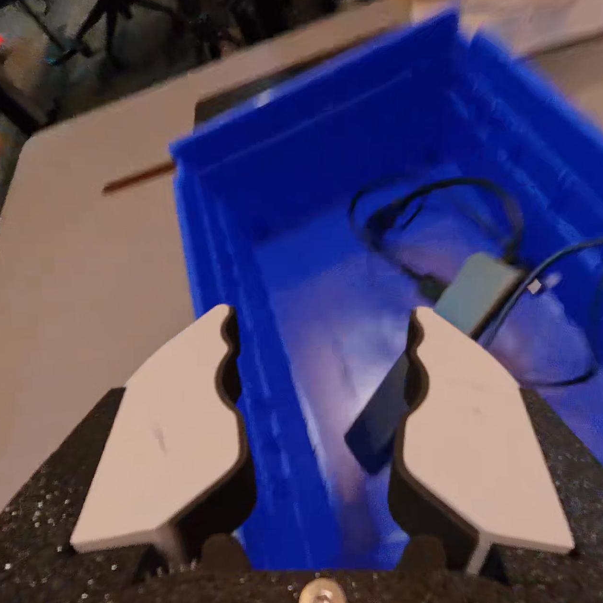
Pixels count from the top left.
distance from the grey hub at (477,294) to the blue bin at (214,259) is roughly 16.0 centimeters
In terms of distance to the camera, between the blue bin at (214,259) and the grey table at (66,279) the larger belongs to the grey table.
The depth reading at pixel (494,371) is 9.0 centimeters.
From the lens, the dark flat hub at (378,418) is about 19.7 centimeters away.
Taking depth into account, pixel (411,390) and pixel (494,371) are 2.1 centimeters apart.
